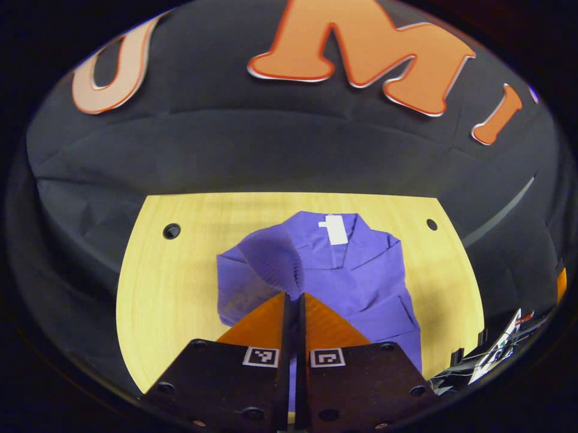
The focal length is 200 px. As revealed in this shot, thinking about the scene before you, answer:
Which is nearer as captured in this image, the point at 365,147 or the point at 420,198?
the point at 365,147

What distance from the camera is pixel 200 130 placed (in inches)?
12.34

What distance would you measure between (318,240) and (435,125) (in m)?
0.458

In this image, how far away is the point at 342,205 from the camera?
60.4 cm

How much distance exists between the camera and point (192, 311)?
1.174 ft

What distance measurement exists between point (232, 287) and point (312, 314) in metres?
0.319

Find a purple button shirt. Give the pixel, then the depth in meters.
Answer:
[356, 273], 0.450 meters

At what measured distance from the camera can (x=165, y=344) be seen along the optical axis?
28.5cm

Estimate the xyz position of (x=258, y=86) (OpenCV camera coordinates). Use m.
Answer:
(-0.050, -0.236, 0.240)

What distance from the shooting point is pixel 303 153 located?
0.416 m

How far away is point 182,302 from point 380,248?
558 millimetres

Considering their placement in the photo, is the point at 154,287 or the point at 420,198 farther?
the point at 420,198

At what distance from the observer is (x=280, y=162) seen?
0.443 m

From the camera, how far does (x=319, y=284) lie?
0.428 meters

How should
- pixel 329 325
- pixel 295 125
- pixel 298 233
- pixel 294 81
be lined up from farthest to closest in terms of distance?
pixel 298 233 > pixel 295 125 > pixel 294 81 > pixel 329 325

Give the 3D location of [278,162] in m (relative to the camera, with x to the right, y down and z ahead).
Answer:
(-0.025, -0.148, 0.442)

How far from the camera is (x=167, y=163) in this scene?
38.2cm

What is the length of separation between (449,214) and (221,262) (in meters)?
0.848

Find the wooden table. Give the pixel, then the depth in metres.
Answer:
(172,288), 0.385 metres
